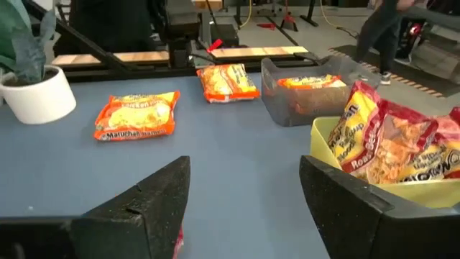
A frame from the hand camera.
- the packet at (136, 116) forward distance from tips along the approach axis: 27.6 centimetres
- the packet at (136, 116) left-right relation to gripper: left
- the yellow bin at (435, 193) horizontal offset from tool tip: right: 23.1 centimetres
- gripper advance to level with the yellow bin: 13.5 centimetres
